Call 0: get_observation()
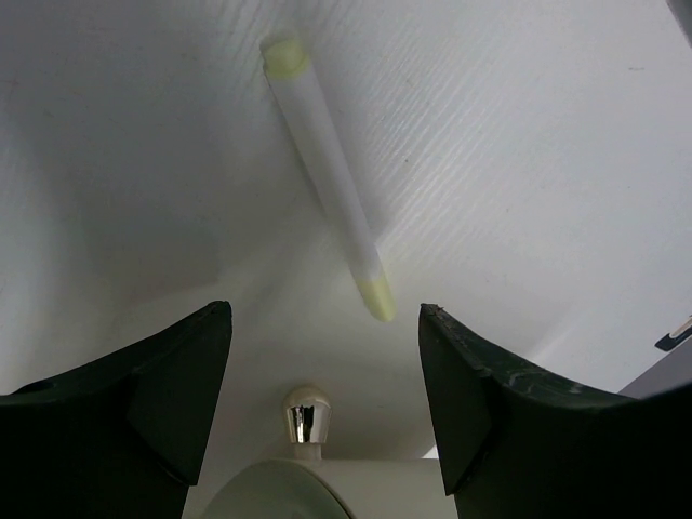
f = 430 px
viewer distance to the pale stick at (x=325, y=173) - 5.7 inches
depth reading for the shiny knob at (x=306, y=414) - 8.3 inches
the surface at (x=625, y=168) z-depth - 7.7 inches
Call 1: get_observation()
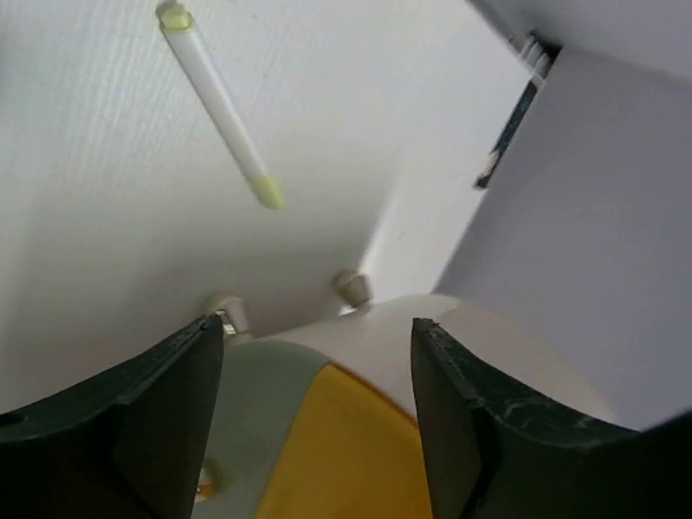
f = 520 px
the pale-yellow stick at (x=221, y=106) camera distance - 9.5 inches
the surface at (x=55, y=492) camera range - 2.4 inches
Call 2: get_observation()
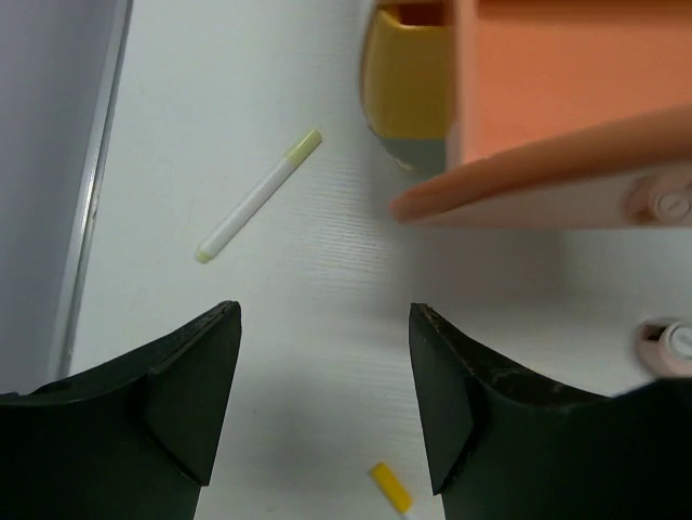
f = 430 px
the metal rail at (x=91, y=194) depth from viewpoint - 12.7 inches
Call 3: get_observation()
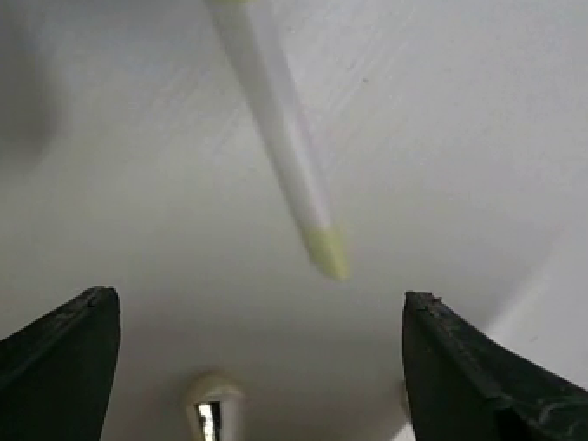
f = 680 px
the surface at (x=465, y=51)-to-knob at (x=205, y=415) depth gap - 1.6 inches
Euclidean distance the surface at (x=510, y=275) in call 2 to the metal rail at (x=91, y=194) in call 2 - 12.4 inches
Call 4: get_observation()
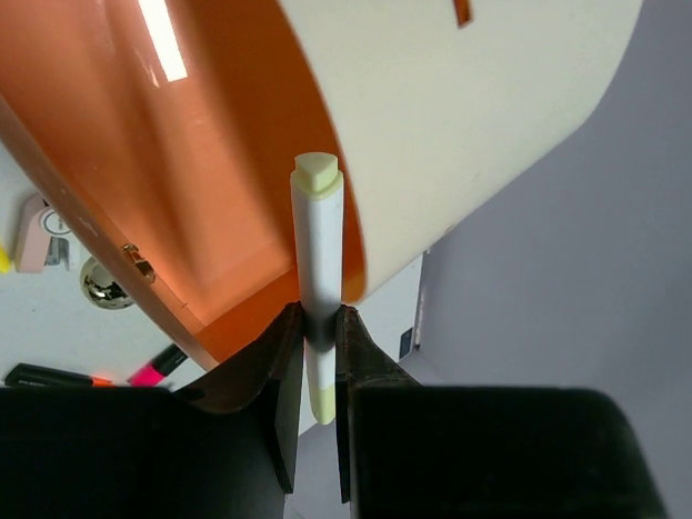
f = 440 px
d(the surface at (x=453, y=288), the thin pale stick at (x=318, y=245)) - 27.3 inches
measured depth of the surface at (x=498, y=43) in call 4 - 6.0 inches
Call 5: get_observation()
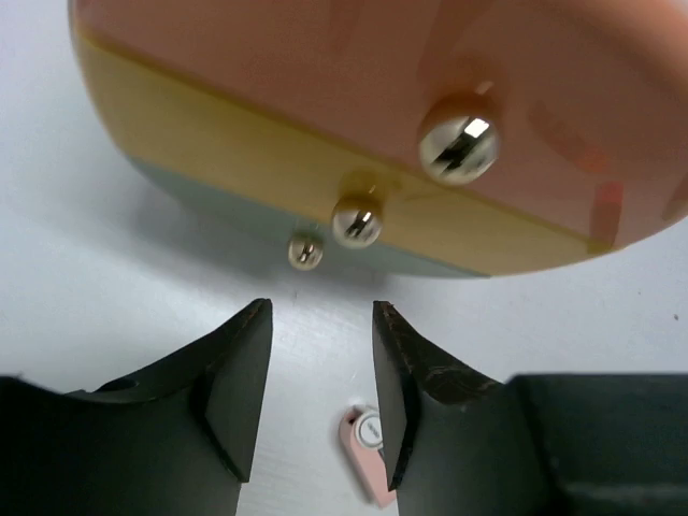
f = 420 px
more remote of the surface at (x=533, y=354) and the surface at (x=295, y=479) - The surface at (x=533, y=354)
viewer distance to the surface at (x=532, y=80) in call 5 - 4.2 inches
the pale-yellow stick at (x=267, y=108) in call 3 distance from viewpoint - 7.6 inches
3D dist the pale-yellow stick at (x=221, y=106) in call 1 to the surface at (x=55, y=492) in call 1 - 8.1 inches
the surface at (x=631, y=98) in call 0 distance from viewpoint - 6.7 inches
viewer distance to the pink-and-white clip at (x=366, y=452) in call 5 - 11.2 inches
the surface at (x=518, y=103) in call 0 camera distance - 6.1 inches
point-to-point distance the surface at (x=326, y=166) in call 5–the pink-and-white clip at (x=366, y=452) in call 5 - 8.2 inches
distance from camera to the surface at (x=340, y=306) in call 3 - 10.8 inches
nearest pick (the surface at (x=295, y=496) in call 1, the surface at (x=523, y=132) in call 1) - The surface at (x=295, y=496) in call 1
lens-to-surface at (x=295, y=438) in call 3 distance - 12.9 inches
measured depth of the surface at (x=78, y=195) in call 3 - 7.3 inches
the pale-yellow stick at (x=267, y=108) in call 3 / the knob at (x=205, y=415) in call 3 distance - 4.9 inches
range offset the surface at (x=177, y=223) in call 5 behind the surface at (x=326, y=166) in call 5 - 5.3 inches
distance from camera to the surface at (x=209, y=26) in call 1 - 8.6 inches
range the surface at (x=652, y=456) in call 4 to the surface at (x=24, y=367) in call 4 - 29.7 inches
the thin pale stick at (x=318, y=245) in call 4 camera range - 4.7 inches
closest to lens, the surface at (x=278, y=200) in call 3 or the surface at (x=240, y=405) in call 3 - The surface at (x=278, y=200) in call 3
